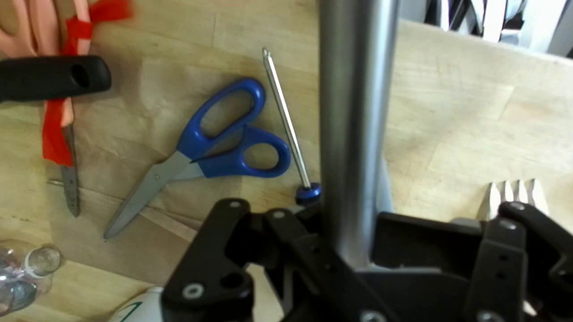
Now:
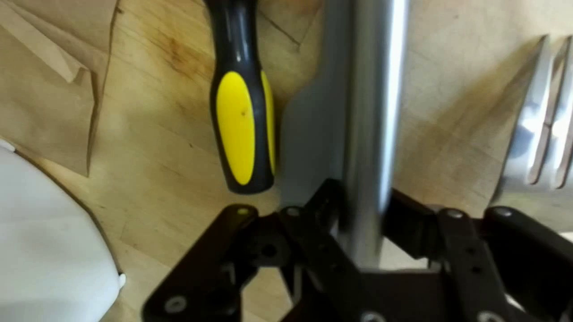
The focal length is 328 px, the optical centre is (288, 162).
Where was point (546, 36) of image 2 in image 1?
[492, 184]
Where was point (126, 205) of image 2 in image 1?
hidden
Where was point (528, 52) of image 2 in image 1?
[485, 192]
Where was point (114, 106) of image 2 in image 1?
hidden
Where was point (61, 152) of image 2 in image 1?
hidden
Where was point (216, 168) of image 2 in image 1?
hidden
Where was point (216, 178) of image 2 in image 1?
hidden
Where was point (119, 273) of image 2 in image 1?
out of view
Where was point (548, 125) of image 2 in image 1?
hidden
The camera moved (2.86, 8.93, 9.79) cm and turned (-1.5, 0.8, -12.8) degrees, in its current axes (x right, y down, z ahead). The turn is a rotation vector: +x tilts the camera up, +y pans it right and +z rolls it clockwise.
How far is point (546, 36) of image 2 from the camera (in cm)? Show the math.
Same point in image 1: (492, 184)
Lens distortion: small
Without the rotation = (492, 184) rotated by (1.5, -0.8, 12.8) degrees = (476, 219)
Parallax in y = 219 − 36 = 183 px
Pixels from centre = 219 − 162 = 57 px
Depth = (focal length × move down − pixels from centre × move ahead) / parallax = (328 × 8.93 − 57 × 9.79) / 183 = (2929.04 − 558.03) / 183 = 2371.01 / 183 = 13.0 cm
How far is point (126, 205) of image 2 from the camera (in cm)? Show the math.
Same point in image 1: hidden, so can't triangulate
Depth ≈ 21.3 cm
